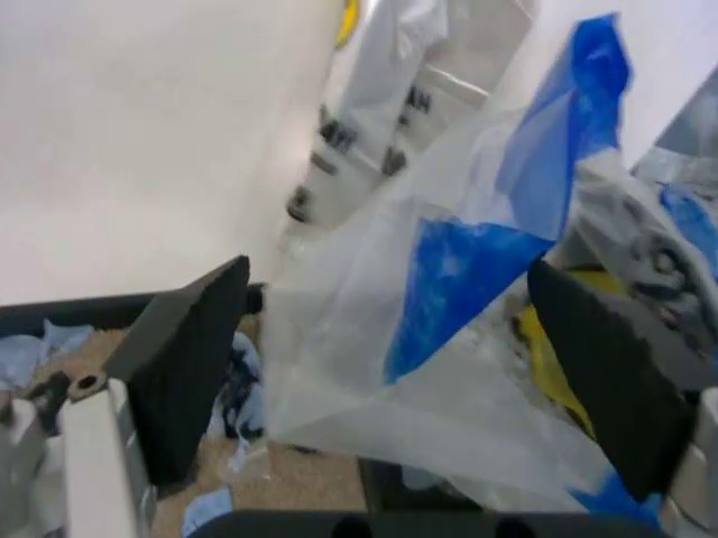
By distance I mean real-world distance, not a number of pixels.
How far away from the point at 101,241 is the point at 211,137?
0.168 metres

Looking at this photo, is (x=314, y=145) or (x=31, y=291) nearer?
(x=314, y=145)

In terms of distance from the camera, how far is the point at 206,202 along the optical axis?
416 mm

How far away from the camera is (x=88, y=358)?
466 mm

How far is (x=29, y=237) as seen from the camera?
379 mm

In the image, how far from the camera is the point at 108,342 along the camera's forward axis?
48.2 cm

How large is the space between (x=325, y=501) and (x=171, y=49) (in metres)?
0.415

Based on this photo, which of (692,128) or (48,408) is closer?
(48,408)

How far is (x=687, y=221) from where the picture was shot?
523 mm

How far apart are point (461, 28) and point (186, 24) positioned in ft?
0.819

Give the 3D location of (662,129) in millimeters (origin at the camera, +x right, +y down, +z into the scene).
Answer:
(490, -168, 583)

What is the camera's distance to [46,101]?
0.303 metres

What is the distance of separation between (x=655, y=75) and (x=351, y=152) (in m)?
0.455

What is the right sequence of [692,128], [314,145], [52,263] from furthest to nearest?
1. [692,128]
2. [52,263]
3. [314,145]

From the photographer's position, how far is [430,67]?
378mm

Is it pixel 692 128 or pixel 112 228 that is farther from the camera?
pixel 692 128

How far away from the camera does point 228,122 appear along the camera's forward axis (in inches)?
14.25

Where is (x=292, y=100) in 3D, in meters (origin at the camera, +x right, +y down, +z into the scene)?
(-0.066, -0.127, 0.366)

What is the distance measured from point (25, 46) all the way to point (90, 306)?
10.27 inches

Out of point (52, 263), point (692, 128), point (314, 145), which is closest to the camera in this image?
point (314, 145)

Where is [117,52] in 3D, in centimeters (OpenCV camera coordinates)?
(-19.7, -13.3, 29.4)

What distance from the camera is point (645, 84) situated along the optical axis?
500mm

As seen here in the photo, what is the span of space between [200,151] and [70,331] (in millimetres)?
273
